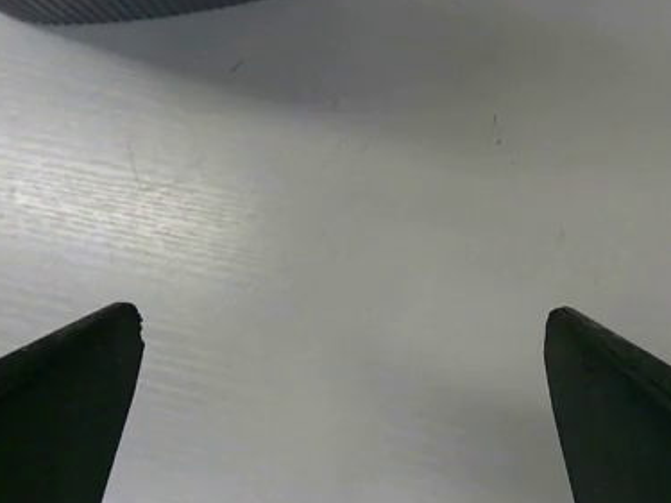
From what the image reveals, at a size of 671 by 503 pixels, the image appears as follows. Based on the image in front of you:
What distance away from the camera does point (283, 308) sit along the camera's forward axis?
302 mm

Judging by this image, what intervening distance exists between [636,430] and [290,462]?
21.9 cm

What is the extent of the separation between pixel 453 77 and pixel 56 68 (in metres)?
0.175

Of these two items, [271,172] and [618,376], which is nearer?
[618,376]

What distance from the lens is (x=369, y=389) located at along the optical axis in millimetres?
298

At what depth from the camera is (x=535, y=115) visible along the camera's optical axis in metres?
0.301

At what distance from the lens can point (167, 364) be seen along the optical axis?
0.995 feet

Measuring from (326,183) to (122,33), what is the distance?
0.371 ft

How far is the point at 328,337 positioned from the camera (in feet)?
0.986

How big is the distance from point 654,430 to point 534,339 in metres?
0.209

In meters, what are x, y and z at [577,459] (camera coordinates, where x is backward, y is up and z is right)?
(-0.125, -0.037, 0.044)

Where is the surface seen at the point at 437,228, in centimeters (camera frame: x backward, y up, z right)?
(-30.1, 1.0, 4.4)

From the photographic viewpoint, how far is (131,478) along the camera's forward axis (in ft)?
0.989

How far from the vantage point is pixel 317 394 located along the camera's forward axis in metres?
0.299

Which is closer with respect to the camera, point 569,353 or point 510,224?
point 569,353

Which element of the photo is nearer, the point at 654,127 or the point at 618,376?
the point at 618,376

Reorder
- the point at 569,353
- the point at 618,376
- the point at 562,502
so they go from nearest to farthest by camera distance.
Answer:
the point at 618,376 < the point at 569,353 < the point at 562,502

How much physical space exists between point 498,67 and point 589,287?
0.339 ft

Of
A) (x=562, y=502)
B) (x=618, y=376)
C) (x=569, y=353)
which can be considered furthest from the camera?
(x=562, y=502)

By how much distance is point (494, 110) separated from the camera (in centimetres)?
30.2

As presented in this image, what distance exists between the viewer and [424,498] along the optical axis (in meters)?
0.295

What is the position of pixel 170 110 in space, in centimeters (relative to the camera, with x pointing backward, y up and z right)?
(-30.9, 6.2, -7.2)

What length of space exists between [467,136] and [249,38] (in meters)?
0.105
